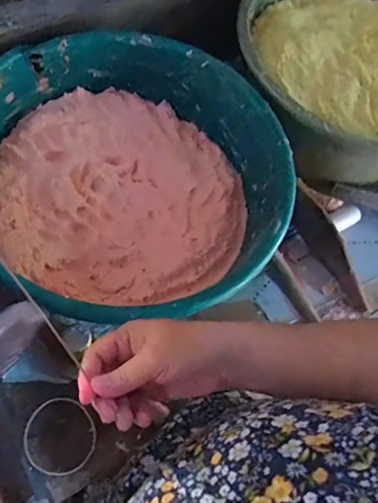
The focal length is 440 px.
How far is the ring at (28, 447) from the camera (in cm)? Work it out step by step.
Edge pixels: (60, 397), (60, 477)
Real size ≈ 10.1 cm
Size in pixels = 477 - 397 = 80 px
Distance from the camera = focal length × real size / size in pixels = 440 × 10.1 / 80 = 55.5 cm
